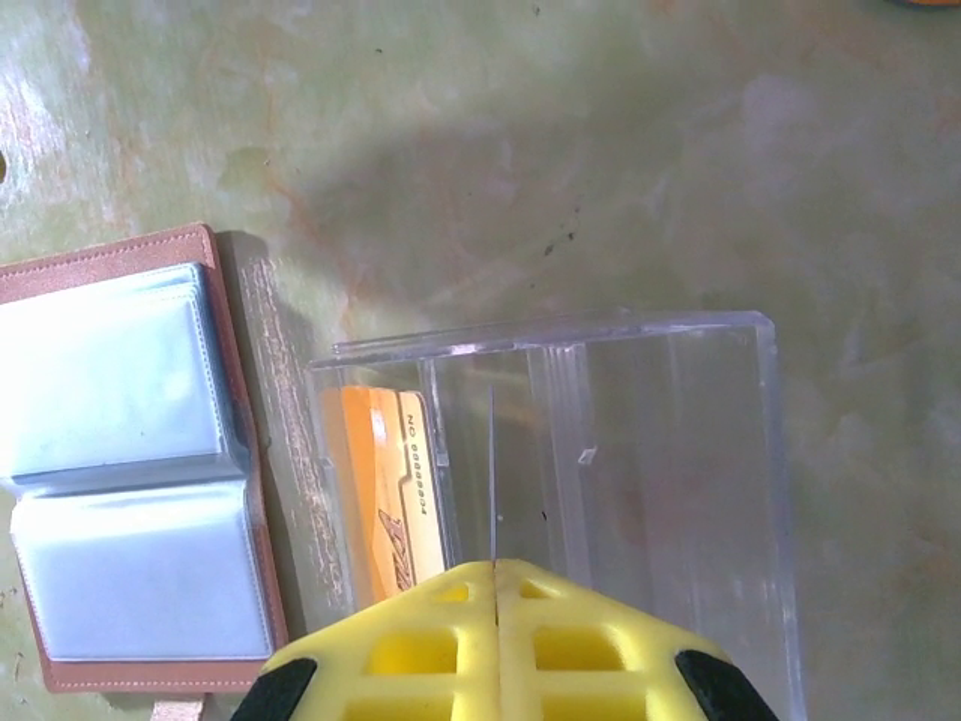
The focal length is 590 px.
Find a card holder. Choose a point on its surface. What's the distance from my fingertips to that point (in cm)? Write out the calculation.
Where the fingertips would meet: at (495, 590), depth ≈ 9.3 cm
Card holder: at (131, 461), depth ≈ 19.5 cm
Ahead = object depth - fingertip depth = 19.5 - 9.3 = 10.2 cm
Right of the fingertips ≈ -12.1 cm
Down from the fingertips ≈ -0.3 cm
Distance = sqrt(ahead^2 + right^2 + down^2) = sqrt(10.2^2 + (-12.1)^2 + (-0.3)^2) = 15.8 cm
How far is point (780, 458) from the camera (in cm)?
16.2
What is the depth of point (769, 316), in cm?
15.8
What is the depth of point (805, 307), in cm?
15.6
